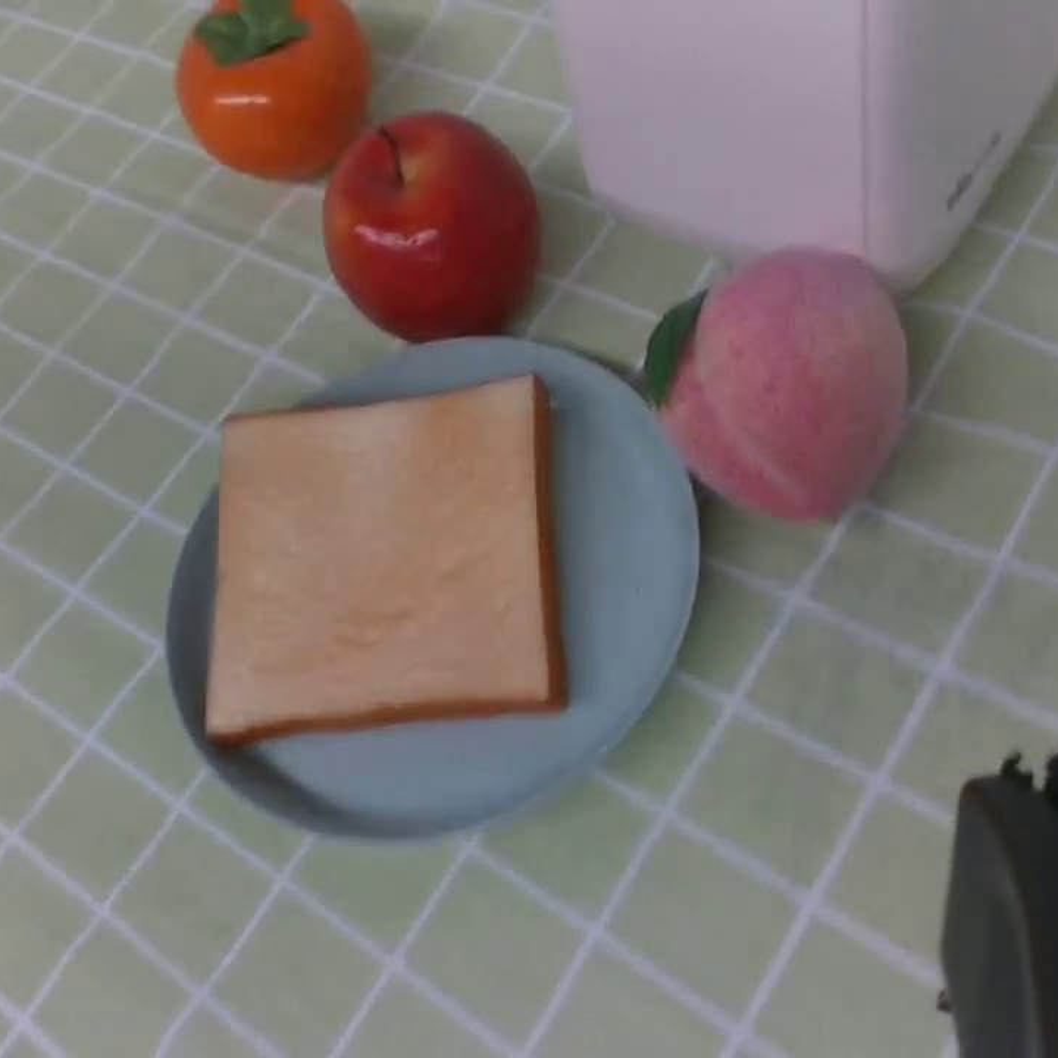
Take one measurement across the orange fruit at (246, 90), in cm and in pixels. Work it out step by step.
Actual span: about 8.1 cm
Endpoints: (175, 90), (369, 90)
Span in the image = 369 - 175 = 194 px
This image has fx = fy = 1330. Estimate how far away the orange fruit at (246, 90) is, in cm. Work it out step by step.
Distance = focal length * actual span / span in the image = 1330 * 8.1 / 194 = 55.5 cm
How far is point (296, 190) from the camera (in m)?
0.59
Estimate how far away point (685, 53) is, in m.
0.39
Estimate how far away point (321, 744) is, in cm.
43.7
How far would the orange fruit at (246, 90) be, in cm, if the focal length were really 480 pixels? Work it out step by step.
Distance = focal length * actual span / span in the image = 480 * 8.1 / 194 = 20.0 cm
